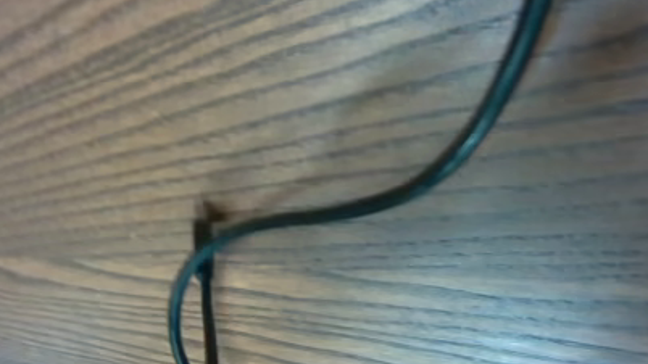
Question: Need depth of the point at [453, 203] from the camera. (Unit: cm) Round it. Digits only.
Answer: 17

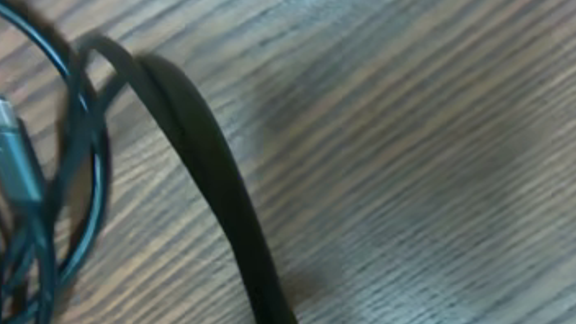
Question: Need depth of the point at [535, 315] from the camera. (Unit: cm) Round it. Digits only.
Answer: 16

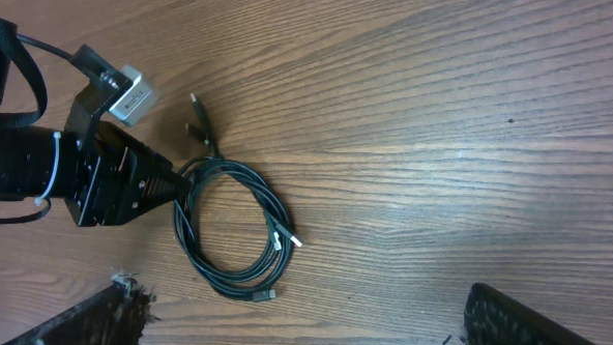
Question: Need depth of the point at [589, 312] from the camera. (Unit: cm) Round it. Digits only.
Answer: 23

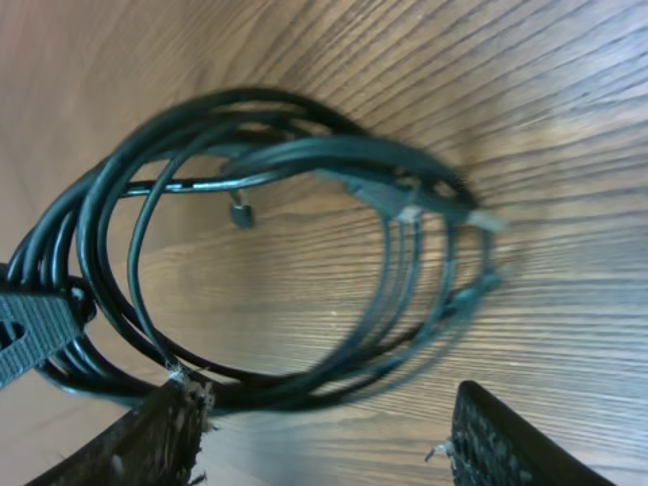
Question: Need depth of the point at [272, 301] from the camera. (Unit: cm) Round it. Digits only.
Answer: 37

